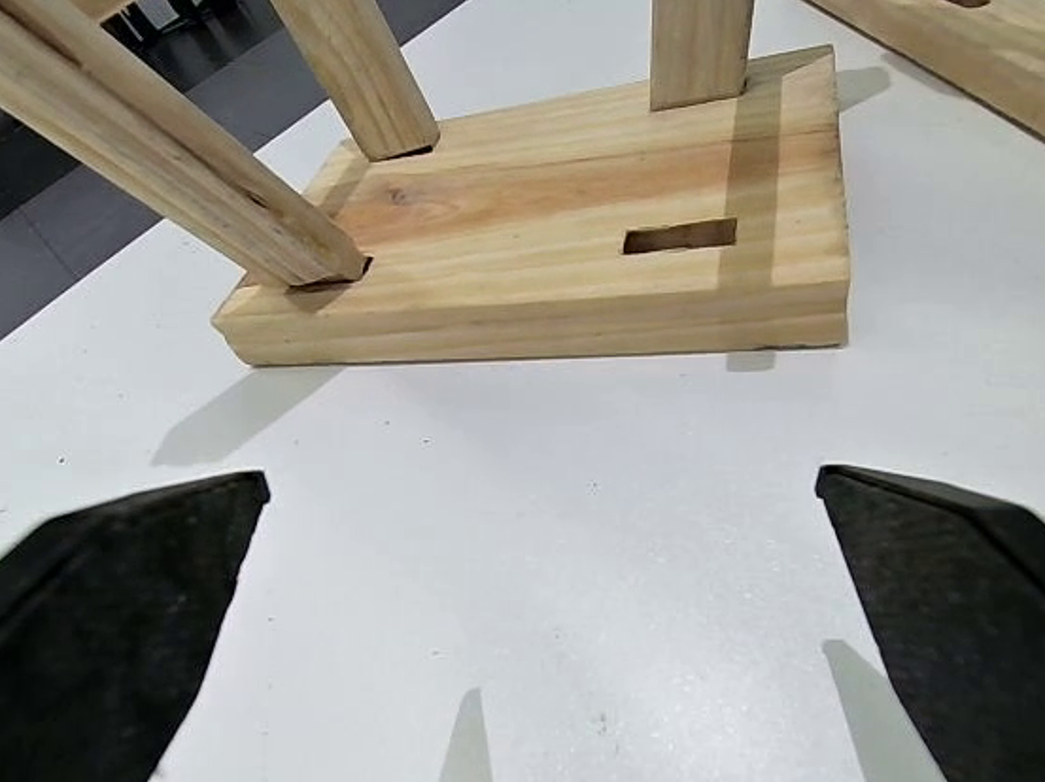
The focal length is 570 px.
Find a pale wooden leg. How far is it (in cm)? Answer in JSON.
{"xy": [118, 118], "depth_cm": 15.9}
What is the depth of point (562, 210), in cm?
21.5
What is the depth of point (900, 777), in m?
0.12
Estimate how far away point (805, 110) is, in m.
0.21
